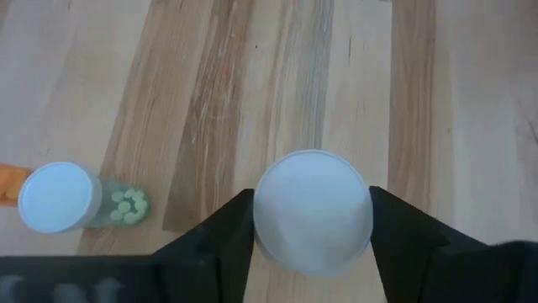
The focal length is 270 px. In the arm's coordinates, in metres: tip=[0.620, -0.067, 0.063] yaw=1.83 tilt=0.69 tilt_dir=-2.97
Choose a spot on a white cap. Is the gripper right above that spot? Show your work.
White cap: at (60, 196)
Going straight down, the gripper lands at: (296, 199)
Offset right in the picture: about -0.088 m
Offset up in the picture: about -0.001 m
Picture right, in the arm's axes = (cos(yaw), sin(yaw)) = (cos(1.83), sin(1.83)) = (-0.256, 0.967)
Picture up, in the arm's axes = (-sin(yaw), cos(yaw)) = (-0.967, -0.256)
Move = offset right * picture right + offset up * picture up = -0.088 * (-0.256, 0.967) + (-0.001) * (-0.967, -0.256) = (0.023, -0.085) m
New position = tip + move = (0.620, -0.067) + (0.023, -0.085) = (0.643, -0.152) m
Distance to move = sqrt(0.023^2 + (-0.085)^2) = 0.088 m
Lined up (within 0.02 m)? 0.088 >= 0.02, so no
